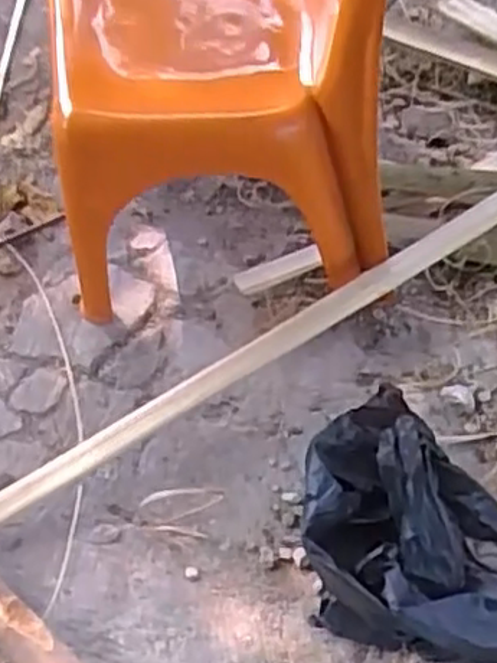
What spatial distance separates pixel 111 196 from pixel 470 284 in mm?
357

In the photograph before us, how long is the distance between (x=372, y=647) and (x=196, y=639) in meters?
0.143

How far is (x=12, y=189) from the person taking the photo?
3.350 ft

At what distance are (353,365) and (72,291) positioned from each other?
29.9 cm

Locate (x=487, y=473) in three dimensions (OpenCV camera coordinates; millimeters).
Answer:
(210, 125, 762)

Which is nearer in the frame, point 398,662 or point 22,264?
point 398,662

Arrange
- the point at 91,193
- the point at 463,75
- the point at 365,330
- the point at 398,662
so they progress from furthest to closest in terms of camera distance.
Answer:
the point at 463,75 → the point at 365,330 → the point at 91,193 → the point at 398,662

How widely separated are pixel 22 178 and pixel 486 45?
53.8 centimetres

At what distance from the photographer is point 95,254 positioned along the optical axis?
842 millimetres

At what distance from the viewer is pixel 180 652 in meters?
0.695

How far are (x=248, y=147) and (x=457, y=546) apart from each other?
0.371 meters

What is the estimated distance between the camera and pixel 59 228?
38.26 inches

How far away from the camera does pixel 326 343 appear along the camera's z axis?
0.871 meters

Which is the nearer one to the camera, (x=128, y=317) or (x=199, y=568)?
(x=199, y=568)

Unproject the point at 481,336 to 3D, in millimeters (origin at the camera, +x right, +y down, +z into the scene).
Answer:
(222, 6, 837)

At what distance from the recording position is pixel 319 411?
0.812 metres

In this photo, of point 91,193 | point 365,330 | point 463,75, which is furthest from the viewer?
point 463,75

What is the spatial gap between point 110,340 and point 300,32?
1.090 ft

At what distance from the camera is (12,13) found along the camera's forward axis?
1.216m

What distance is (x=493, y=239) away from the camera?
872 millimetres

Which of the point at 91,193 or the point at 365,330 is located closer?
the point at 91,193

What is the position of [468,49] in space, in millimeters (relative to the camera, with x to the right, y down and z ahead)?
(249, -315, 1028)

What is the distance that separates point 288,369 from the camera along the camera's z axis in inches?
33.78
